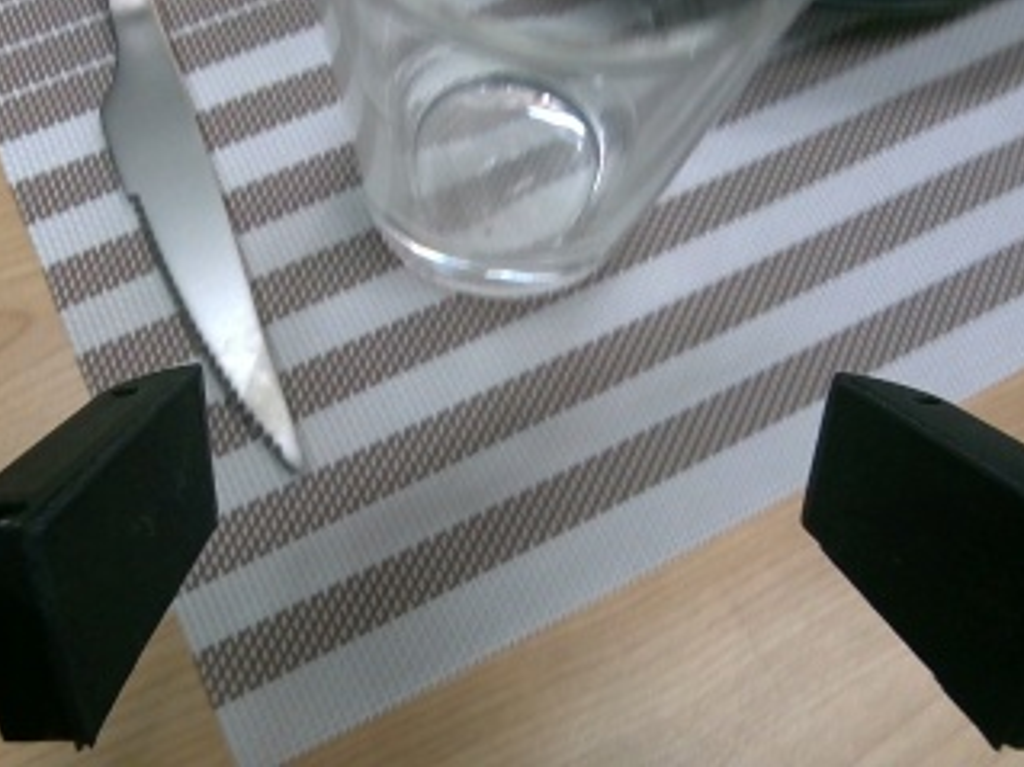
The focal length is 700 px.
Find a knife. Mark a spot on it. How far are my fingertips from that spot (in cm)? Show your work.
Where the fingertips would meet: at (505, 428), depth ~ 11.4 cm
Knife: at (158, 152), depth ~ 15.8 cm
Ahead = object depth - fingertip depth = 15.8 - 11.4 = 4.4 cm
Right of the fingertips ~ -7.5 cm
Down from the fingertips ~ -6.0 cm
Straight-line distance = sqrt(ahead**2 + right**2 + down**2) = sqrt(4.4**2 + (-7.5)**2 + (-6.0)**2) = 10.6 cm
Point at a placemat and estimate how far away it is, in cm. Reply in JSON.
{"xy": [884, 232], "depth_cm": 16.2}
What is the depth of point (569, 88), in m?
0.169
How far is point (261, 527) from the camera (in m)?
0.143
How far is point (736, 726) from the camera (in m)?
0.137
